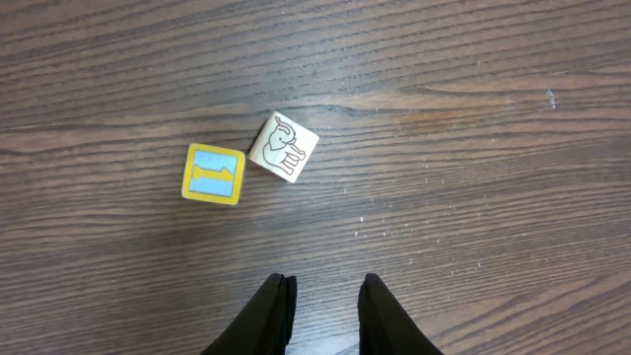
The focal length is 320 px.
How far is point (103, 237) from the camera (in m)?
0.191
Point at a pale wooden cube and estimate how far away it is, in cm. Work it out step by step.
Position in the image: (286, 142)
Edges: (270, 171), (296, 123)
Apparent size = sqrt((296 - 270)^2 + (171 - 123)^2) = 55 px
Real size: about 3.0 cm
Distance = focal length * real size / apparent size = 320 * 3.0 / 55 = 17.5 cm
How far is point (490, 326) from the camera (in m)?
0.241
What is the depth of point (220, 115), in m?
0.199
